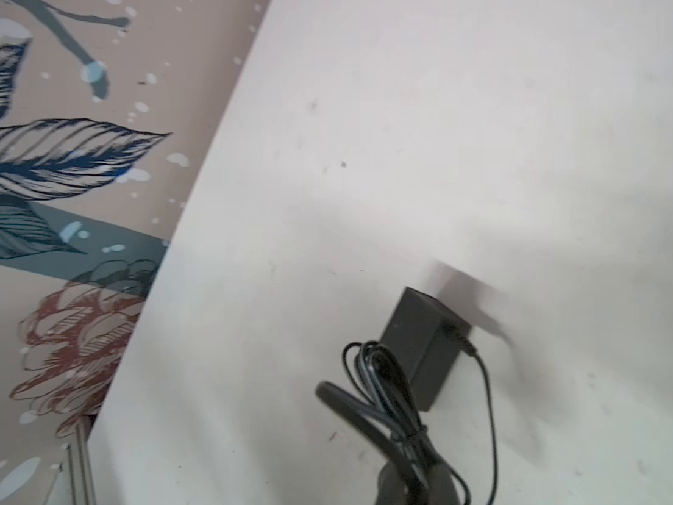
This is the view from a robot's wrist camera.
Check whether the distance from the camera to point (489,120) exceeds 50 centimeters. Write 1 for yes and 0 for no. 0
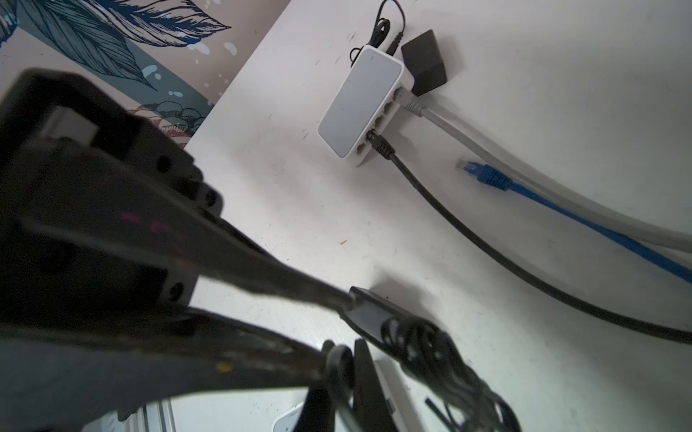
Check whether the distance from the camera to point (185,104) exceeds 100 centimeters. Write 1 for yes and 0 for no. 0
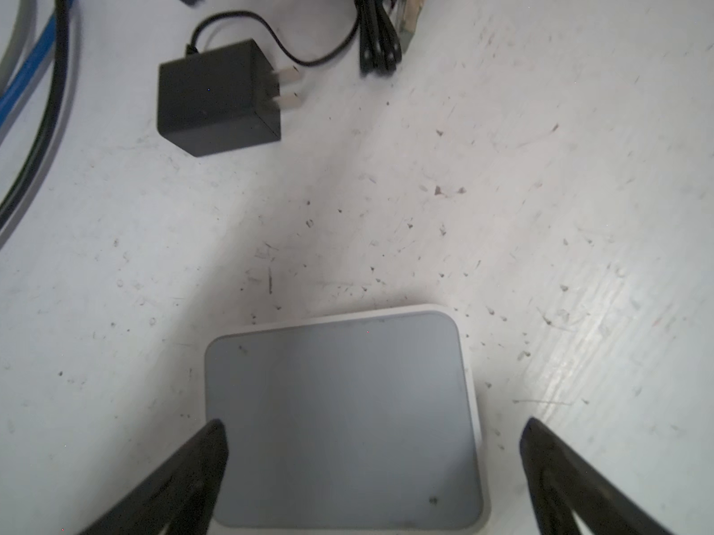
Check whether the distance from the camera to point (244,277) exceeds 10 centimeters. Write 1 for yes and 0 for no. 1
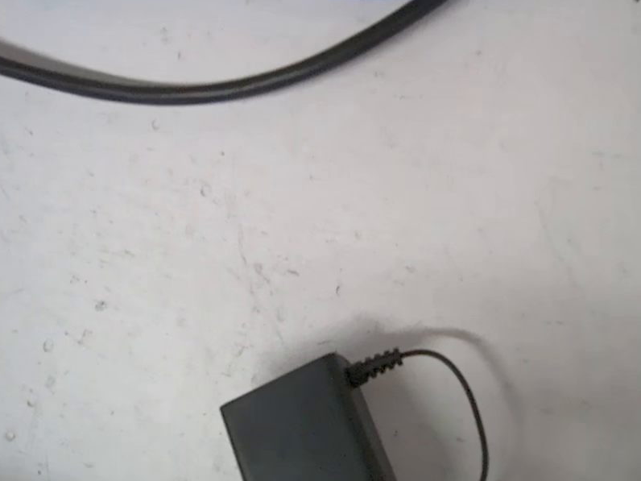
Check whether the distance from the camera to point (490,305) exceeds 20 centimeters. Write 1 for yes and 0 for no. 0
